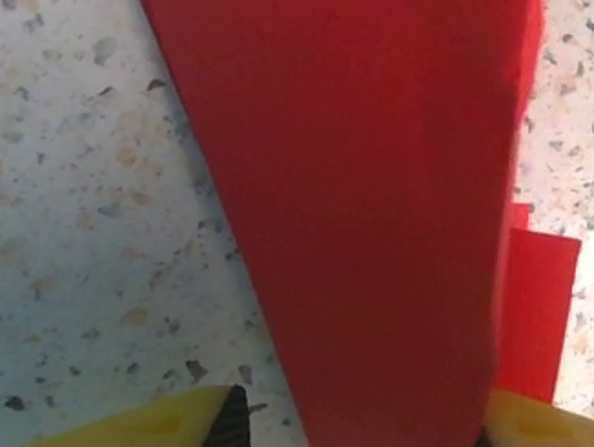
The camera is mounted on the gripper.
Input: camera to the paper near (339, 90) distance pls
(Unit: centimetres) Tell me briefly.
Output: Along the camera's viewing axis, the paper near (339, 90) is 9.9 centimetres out.
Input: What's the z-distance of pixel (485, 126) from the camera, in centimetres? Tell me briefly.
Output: Relative to the camera, pixel (485, 126) sits at a depth of 10.1 centimetres.
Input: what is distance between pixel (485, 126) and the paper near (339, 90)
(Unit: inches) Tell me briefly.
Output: The direct distance between pixel (485, 126) and the paper near (339, 90) works out to 0.9 inches.
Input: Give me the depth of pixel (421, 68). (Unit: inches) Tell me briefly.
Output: Relative to the camera, pixel (421, 68) sits at a depth of 3.9 inches.
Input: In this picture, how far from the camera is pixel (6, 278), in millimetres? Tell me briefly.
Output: Pixel (6, 278) appears at a camera distance of 99 millimetres.
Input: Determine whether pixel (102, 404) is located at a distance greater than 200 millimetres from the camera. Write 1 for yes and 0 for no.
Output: 0
